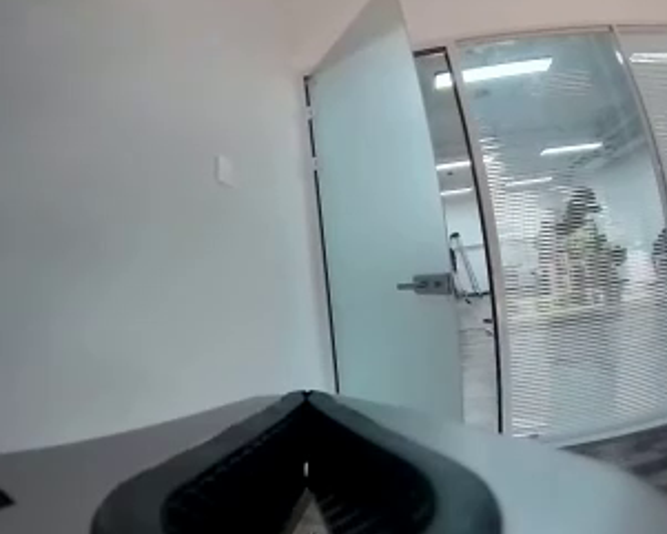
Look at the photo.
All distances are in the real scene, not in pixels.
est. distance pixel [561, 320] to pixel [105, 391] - 1.949 meters
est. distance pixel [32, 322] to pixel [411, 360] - 1.312 meters
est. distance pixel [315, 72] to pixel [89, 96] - 1.614 meters
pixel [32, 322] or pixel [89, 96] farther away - pixel [89, 96]
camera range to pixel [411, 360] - 1.411 meters
